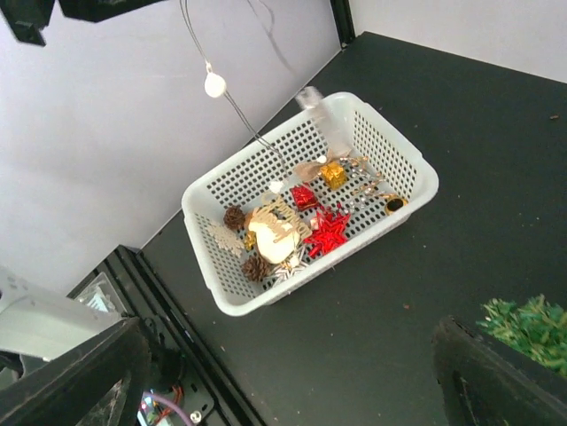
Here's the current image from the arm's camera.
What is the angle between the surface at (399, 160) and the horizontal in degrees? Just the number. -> 77
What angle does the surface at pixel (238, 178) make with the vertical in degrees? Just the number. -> 15
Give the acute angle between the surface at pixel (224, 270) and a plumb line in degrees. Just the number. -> 16
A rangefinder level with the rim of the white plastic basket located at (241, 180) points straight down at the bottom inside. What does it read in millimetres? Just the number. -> 100
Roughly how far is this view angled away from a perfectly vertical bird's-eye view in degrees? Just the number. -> 36
